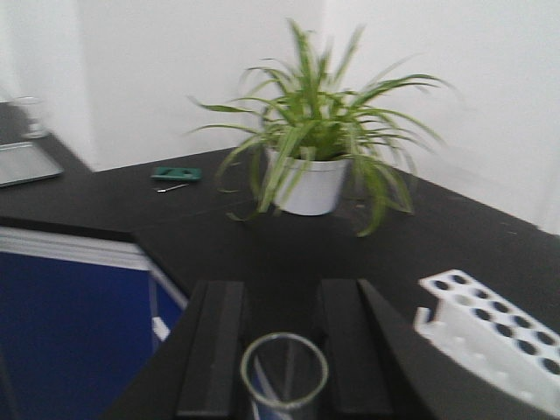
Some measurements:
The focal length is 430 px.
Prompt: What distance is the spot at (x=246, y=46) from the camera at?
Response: 45.2 inches

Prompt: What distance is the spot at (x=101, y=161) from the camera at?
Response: 39.7 inches

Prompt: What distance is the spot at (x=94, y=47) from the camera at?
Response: 35.7 inches

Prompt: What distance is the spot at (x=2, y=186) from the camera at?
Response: 35.5 inches

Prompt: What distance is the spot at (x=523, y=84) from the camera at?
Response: 35.8 inches

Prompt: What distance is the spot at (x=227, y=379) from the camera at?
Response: 3.4 inches

